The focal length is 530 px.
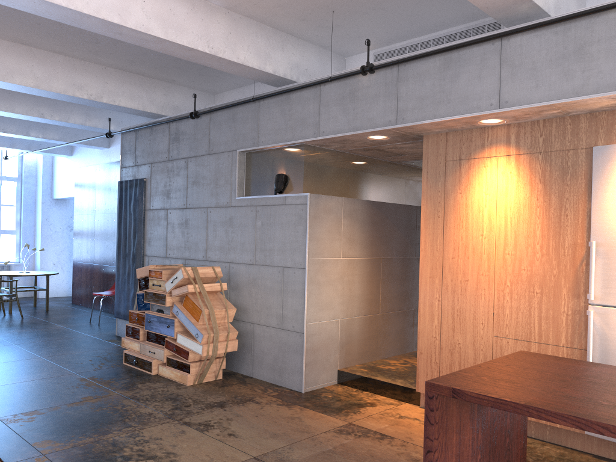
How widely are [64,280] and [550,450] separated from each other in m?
12.8

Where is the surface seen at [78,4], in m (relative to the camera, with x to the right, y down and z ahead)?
(-2.06, -1.95, 4.36)

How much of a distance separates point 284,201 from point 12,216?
10.4 metres

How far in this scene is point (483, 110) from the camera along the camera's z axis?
4335 millimetres

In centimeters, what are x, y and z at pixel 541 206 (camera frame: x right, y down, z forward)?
(178, -31, 449)

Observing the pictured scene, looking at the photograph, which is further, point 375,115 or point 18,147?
point 18,147

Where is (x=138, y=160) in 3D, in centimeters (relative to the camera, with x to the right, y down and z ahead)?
(-299, -127, 828)

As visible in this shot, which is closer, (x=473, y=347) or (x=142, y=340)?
(x=473, y=347)

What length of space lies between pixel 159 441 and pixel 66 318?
704 cm

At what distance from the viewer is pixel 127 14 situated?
4.66 meters

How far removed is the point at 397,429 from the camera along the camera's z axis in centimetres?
469

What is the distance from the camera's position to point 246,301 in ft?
21.0

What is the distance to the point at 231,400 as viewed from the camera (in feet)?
17.6

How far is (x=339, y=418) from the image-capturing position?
4929 millimetres

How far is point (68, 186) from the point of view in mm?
12767

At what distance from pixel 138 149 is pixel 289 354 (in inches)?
173

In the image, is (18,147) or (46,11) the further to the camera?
(18,147)

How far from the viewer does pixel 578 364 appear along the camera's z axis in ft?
10.2

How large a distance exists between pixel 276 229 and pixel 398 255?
1.77 metres

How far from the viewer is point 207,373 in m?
6.05

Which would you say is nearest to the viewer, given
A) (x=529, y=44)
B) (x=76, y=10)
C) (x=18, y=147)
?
(x=529, y=44)

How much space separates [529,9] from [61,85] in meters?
5.80

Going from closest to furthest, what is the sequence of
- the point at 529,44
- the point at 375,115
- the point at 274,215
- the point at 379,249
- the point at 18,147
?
the point at 529,44 < the point at 375,115 < the point at 274,215 < the point at 379,249 < the point at 18,147
